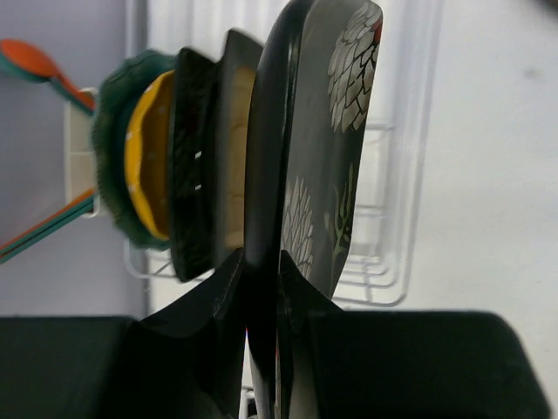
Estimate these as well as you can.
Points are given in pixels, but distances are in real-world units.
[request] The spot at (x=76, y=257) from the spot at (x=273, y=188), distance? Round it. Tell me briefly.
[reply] Roughly 39 centimetres in a straight line.
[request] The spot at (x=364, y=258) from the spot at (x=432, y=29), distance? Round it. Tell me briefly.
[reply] Roughly 29 centimetres in a straight line.
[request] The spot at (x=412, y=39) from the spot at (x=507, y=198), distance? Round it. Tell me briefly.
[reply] Roughly 22 centimetres in a straight line.
